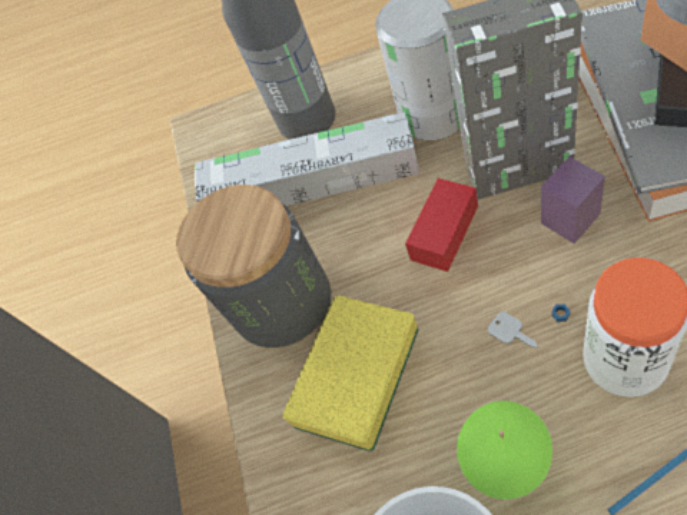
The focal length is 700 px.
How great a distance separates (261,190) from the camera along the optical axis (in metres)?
0.517

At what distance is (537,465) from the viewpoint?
1.428ft

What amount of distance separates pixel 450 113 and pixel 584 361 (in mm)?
255

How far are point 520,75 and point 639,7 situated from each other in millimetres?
224

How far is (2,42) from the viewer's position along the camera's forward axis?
6.663 feet

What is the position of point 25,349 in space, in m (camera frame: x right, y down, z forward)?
(-0.400, 0.118, 0.962)

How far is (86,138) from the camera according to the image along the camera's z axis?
1760 millimetres

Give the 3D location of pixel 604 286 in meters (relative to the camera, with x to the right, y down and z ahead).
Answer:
(0.166, 0.019, 0.426)

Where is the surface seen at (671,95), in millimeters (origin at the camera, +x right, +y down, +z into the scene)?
(266, -132, 536)

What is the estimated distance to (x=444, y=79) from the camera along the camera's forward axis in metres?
0.589

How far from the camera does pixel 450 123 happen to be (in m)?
0.634

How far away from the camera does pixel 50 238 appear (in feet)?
5.315

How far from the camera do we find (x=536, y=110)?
52.5 centimetres

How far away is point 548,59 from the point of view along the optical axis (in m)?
0.483

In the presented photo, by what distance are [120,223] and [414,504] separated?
1308mm
